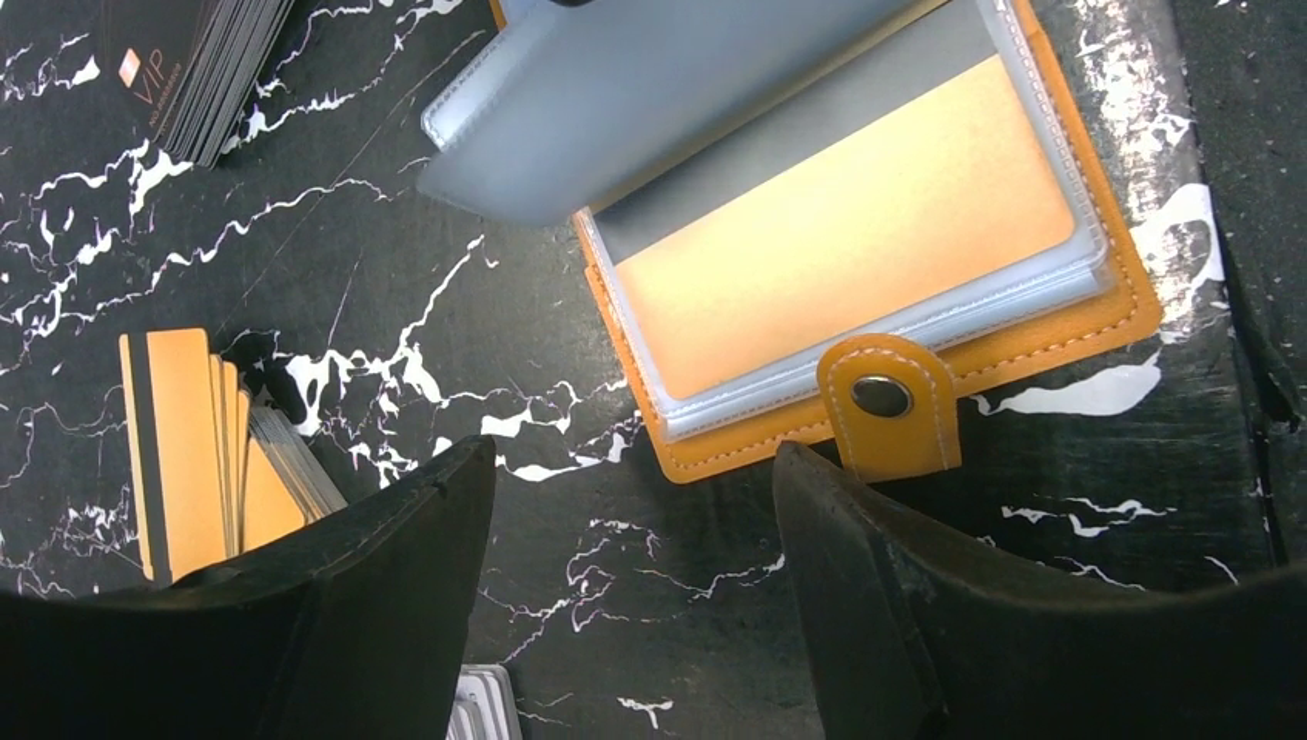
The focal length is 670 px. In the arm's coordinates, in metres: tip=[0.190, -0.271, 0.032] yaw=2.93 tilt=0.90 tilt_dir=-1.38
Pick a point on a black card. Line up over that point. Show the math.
Black card: pixel (156, 45)
Where the gripper would land: (655, 446)
Offset right in the picture ≈ -0.175 m
Offset up in the picture ≈ 0.121 m
Picture right, in the arm's axes = (cos(yaw), sin(yaw)) = (cos(2.93), sin(2.93)) = (-0.978, 0.210)
Picture up, in the arm's axes = (-sin(yaw), cos(yaw)) = (-0.210, -0.978)
Move = offset right * picture right + offset up * picture up = -0.175 * (-0.978, 0.210) + 0.121 * (-0.210, -0.978) = (0.146, -0.155) m
New position = tip + move = (0.190, -0.271) + (0.146, -0.155) = (0.336, -0.426) m
Length of the move = sqrt(0.146^2 + (-0.155)^2) = 0.213 m
Lined up already (within 0.02 m)? 0.213 >= 0.02, so no
